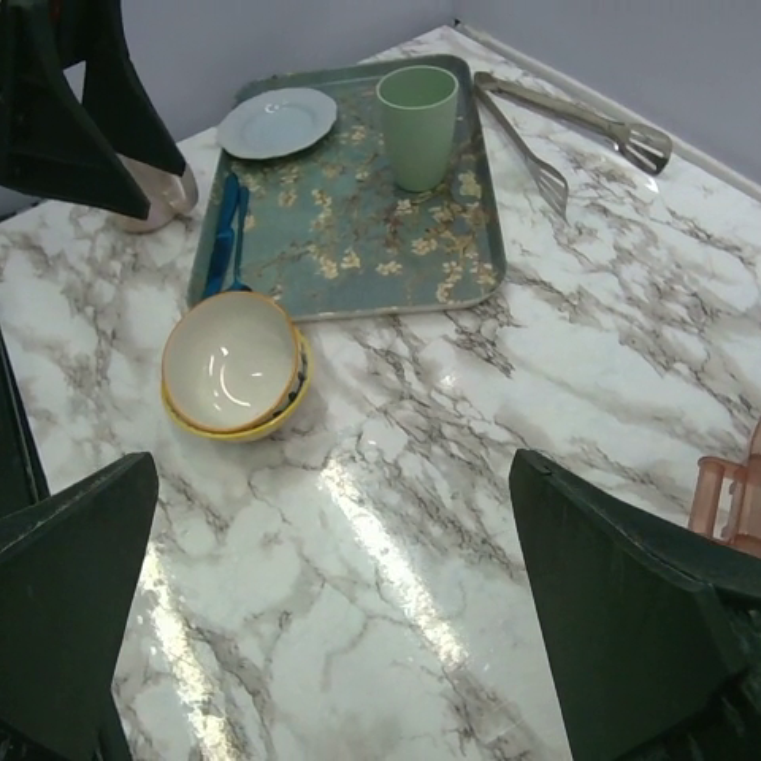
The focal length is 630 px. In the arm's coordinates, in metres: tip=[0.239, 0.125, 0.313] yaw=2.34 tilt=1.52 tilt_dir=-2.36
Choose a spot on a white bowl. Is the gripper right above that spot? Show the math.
White bowl: at (230, 360)
Going straight down, the gripper lands at: (404, 705)
Offset right in the image ≈ -0.134 m
Offset up in the image ≈ 0.266 m
Image right, in the arm's axes = (cos(yaw), sin(yaw)) = (cos(2.34), sin(2.34)) = (-0.696, 0.718)
Image up, in the arm's axes = (-sin(yaw), cos(yaw)) = (-0.718, -0.696)
Move = offset right · image right + offset up · image up = -0.134 · (-0.696, 0.718) + 0.266 · (-0.718, -0.696) = (-0.098, -0.281) m
Goal = tip + move = (0.239, 0.125) + (-0.098, -0.281) = (0.141, -0.156) m
Length of the move = √((-0.098)² + (-0.281)²) = 0.298 m
Lined up (within 0.02 m)? 0.298 ≥ 0.02, so no
